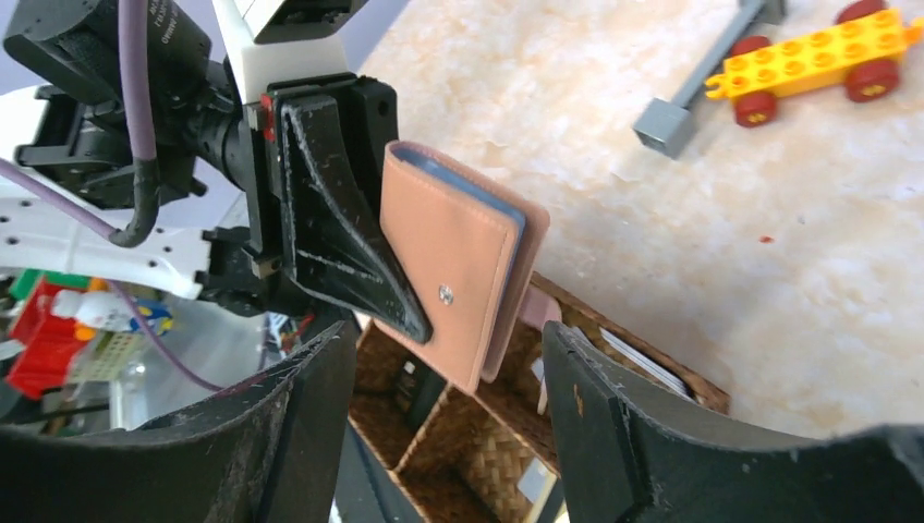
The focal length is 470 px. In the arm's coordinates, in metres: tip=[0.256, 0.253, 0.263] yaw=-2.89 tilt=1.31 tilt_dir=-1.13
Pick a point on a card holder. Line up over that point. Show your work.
Card holder: at (463, 229)
Going straight down, the gripper lands at: (650, 398)
Gap right in the image ≈ -0.008 m
Gap up in the image ≈ 0.045 m
Image right, in the arm's axes = (cos(yaw), sin(yaw)) = (cos(-2.89), sin(-2.89)) = (-0.969, -0.249)
Image up, in the arm's axes = (-sin(yaw), cos(yaw)) = (0.249, -0.969)
Move = gap right × image right + gap up × image up = -0.008 × (-0.969, -0.249) + 0.045 × (0.249, -0.969) = (0.019, -0.042) m
Target = tip + move = (0.256, 0.253) + (0.019, -0.042) = (0.275, 0.211) m
Length of the move = √(0.019² + (-0.042)²) = 0.046 m
Lined up before the move (within 0.02 m)? 0.046 ≥ 0.02, so no
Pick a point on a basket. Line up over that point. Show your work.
Basket: at (457, 462)
Going straight down, the gripper lands at: (650, 398)
Gap right in the image ≈ -0.171 m
Gap up in the image ≈ -0.044 m
Image right, in the arm's axes = (cos(yaw), sin(yaw)) = (cos(-2.89), sin(-2.89)) = (-0.969, -0.249)
Image up, in the arm's axes = (-sin(yaw), cos(yaw)) = (0.249, -0.969)
Move = gap right × image right + gap up × image up = -0.171 × (-0.969, -0.249) + (-0.044) × (0.249, -0.969) = (0.155, 0.085) m
Target = tip + move = (0.256, 0.253) + (0.155, 0.085) = (0.411, 0.338) m
Length of the move = √(0.155² + 0.085²) = 0.177 m
Lined up before the move (within 0.02 m)? 0.177 ≥ 0.02, so no
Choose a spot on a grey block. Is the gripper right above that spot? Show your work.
Grey block: at (665, 128)
Going straight down, the gripper lands at: (650, 398)
Gap right in the image ≈ 0.049 m
Gap up in the image ≈ 0.193 m
Image right, in the arm's axes = (cos(yaw), sin(yaw)) = (cos(-2.89), sin(-2.89)) = (-0.969, -0.249)
Image up, in the arm's axes = (-sin(yaw), cos(yaw)) = (0.249, -0.969)
Move = gap right × image right + gap up × image up = 0.049 × (-0.969, -0.249) + 0.193 × (0.249, -0.969) = (0.001, -0.199) m
Target = tip + move = (0.256, 0.253) + (0.001, -0.199) = (0.257, 0.054) m
Length of the move = √(0.001² + (-0.199)²) = 0.199 m
Lined up (within 0.02 m)? 0.199 ≥ 0.02, so no
